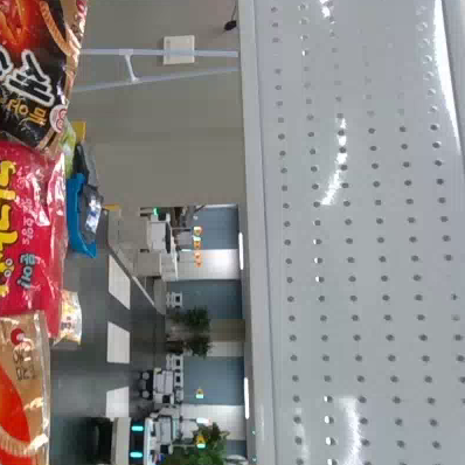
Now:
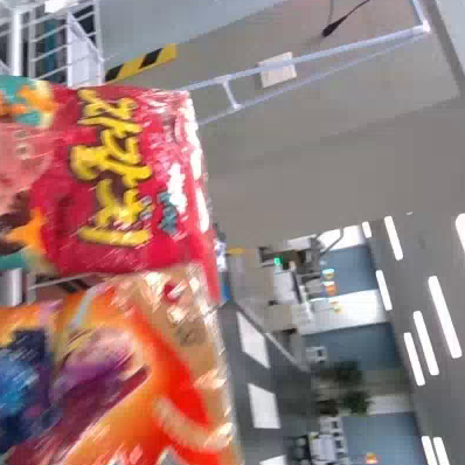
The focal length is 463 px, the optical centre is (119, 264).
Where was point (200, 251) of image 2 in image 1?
[46, 302]
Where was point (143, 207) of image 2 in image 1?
[7, 266]
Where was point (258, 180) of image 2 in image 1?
[143, 151]
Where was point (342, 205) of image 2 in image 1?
[211, 186]
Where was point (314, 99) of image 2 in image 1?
[204, 89]
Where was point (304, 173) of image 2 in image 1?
[183, 153]
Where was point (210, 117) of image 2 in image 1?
[109, 83]
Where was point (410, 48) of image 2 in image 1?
hidden
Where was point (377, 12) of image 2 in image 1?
hidden
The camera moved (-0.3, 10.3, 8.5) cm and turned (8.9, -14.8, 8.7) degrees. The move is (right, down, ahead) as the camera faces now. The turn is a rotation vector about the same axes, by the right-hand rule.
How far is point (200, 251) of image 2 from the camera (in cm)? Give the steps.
Same point in image 1: (46, 302)
Lens distortion: small
Corrected for the turn = (46, 302) rotated by (-8.9, 14.8, -8.7) degrees = (178, 377)
Shift in y = 377 − 251 = 126 px
Pixels from centre = 377 − 264 = 113 px
Depth = (focal length × move down − pixels from centre × move ahead) / shift = (463 × 10.3 − 113 × 8.5) / 126 = (4768.9 − 960.5) / 126 = 3808.4 / 126 = 30.2 cm
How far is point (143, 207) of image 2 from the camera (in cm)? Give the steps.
Same point in image 1: (7, 266)
Lens distortion: small
Corrected for the turn = (7, 266) rotated by (-8.9, 14.8, -8.7) degrees = (135, 345)
Shift in y = 345 − 207 = 138 px
Pixels from centre = 345 − 264 = 81 px
Depth = (focal length × move down − pixels from centre × move ahead) / shift = (463 × 10.3 − 81 × 8.5) / 138 = (4768.9 − 688.5) / 138 = 4080.4 / 138 = 29.6 cm
